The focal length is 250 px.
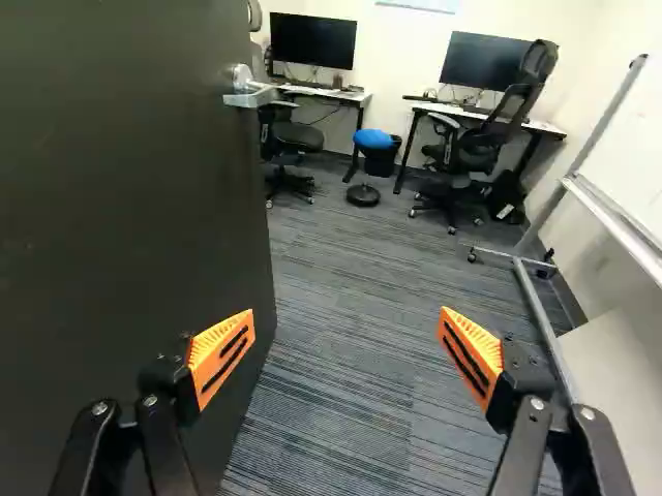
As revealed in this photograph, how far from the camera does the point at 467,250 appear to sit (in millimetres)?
1844

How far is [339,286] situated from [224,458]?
903 mm

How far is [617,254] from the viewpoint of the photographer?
1211mm

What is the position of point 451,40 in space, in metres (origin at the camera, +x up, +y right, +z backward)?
(1.714, 0.878, -1.901)

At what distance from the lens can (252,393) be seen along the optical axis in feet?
3.113

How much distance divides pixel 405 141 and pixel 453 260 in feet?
5.350

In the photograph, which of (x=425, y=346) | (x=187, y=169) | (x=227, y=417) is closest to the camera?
(x=187, y=169)

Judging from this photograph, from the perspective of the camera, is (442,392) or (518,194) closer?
(442,392)

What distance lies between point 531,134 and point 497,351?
296.3 cm

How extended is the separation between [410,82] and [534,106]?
3.806 feet

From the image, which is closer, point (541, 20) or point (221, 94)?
point (221, 94)

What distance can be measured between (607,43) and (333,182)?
2.300m

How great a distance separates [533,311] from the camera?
1431mm

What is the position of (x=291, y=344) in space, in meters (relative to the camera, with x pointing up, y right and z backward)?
(-0.403, -0.228, -1.140)

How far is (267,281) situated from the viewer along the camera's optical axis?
91.0 centimetres

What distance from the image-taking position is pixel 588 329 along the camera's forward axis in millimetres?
1103

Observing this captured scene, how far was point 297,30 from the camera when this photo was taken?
2178 mm

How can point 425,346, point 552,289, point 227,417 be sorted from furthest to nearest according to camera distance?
1. point 552,289
2. point 425,346
3. point 227,417

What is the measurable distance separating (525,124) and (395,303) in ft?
6.189

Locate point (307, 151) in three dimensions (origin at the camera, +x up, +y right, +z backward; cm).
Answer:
(80.8, -24.3, -184.8)

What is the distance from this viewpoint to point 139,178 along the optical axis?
0.982 ft

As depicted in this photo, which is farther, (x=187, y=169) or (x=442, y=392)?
(x=442, y=392)

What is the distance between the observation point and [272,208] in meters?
2.029
